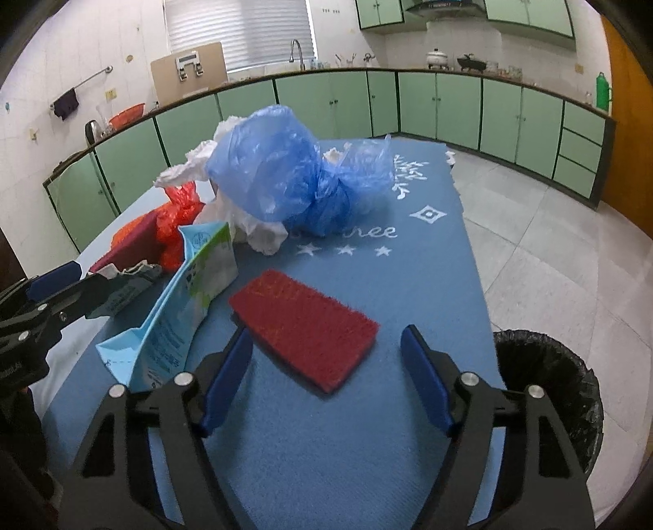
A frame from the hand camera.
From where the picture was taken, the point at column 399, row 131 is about 231.0 cm away.
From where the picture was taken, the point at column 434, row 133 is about 199.1 cm away.
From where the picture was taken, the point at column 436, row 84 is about 165.1 cm away.
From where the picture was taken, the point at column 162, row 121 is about 110.3 cm away.
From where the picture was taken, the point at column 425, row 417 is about 9.1 cm away.
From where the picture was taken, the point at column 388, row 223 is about 20.4 cm away.
